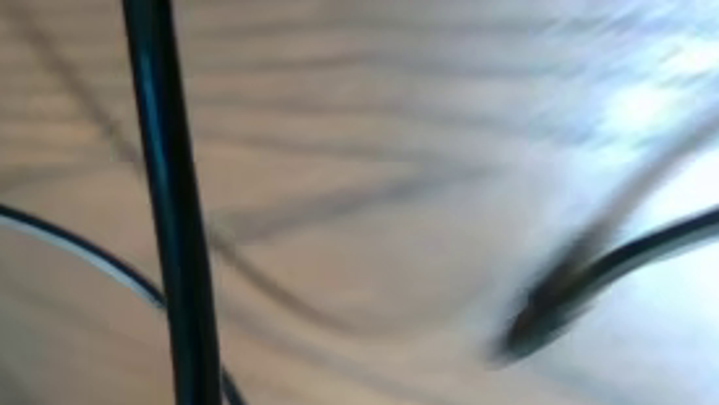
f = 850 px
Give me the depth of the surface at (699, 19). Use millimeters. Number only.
144
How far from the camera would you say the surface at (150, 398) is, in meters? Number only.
0.291
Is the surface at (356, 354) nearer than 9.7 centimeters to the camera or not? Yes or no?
no
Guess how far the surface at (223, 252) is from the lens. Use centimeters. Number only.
22.7
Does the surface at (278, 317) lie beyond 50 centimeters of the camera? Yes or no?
no
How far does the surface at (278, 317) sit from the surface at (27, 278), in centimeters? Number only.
11.0
